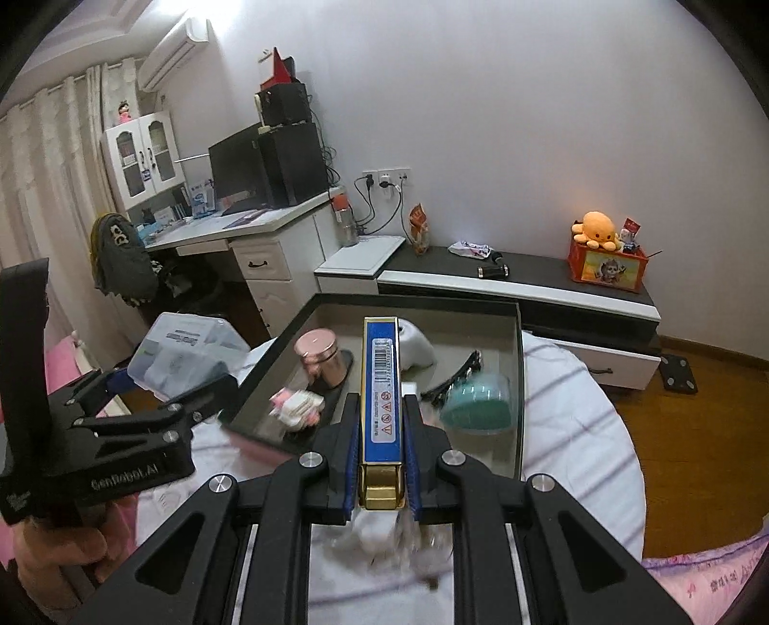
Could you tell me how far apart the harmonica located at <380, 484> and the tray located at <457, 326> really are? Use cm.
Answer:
30.7 cm
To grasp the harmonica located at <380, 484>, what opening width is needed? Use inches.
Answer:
0.6 in
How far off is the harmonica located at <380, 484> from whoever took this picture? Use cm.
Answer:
8.7 cm
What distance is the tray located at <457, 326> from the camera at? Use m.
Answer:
0.373 m
